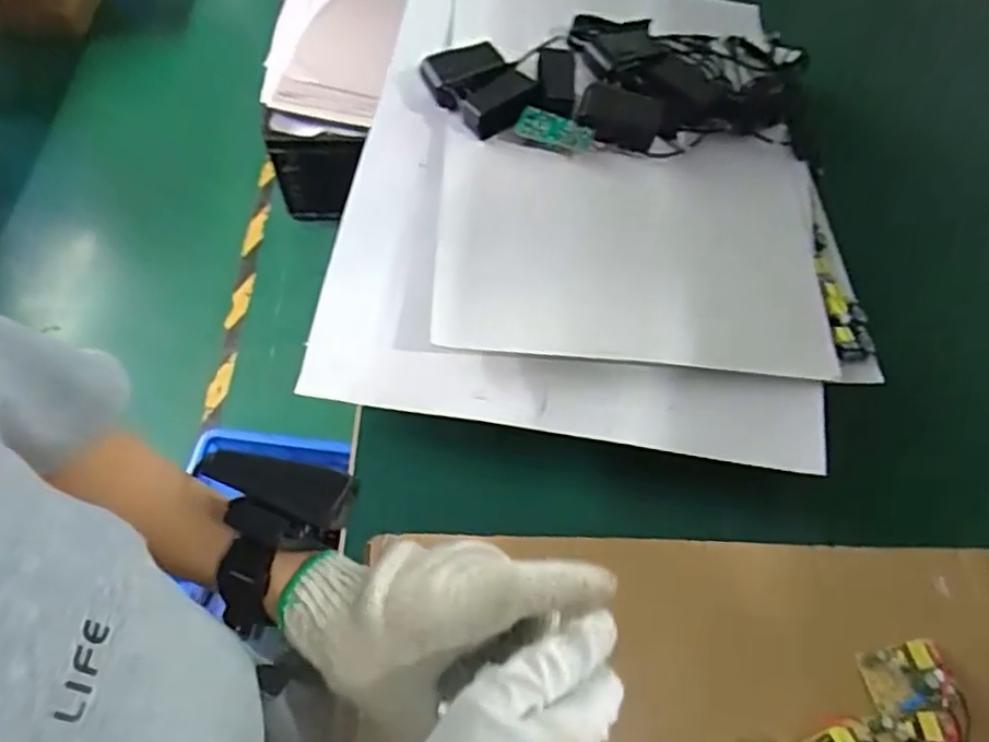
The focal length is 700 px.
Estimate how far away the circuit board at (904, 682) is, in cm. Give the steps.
Edges: (868, 697), (949, 670)
Actual size ≈ 4.8 cm
Size in pixels = sqrt((949 - 868)^2 + (697 - 670)^2) = 85 px
Distance from the camera = focal length * actual size / size in pixels = 700 * 4.8 / 85 = 39.5 cm
